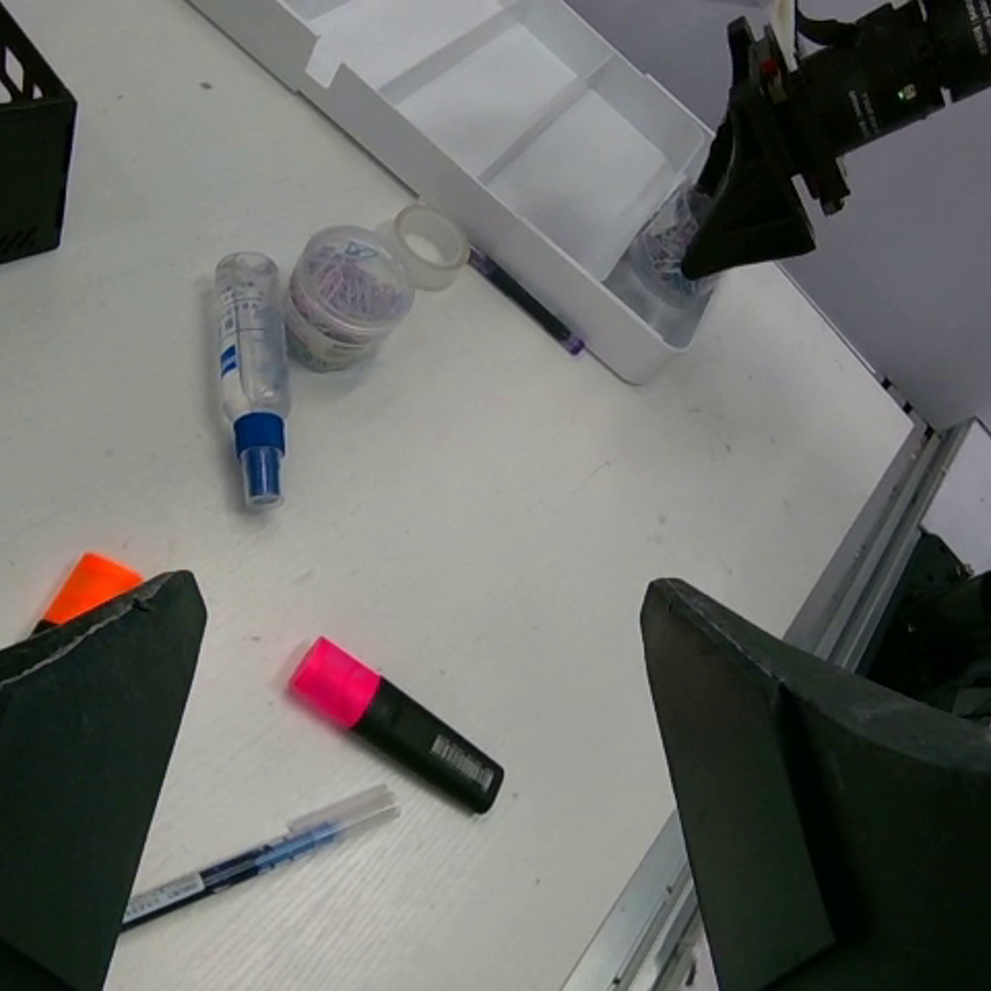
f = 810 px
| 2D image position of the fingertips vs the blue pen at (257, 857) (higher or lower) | higher |
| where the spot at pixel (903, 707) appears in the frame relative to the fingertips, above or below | below |
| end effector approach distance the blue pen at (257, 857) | 7 millimeters |
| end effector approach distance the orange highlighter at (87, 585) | 90 millimeters |
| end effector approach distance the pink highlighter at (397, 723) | 64 millimeters |
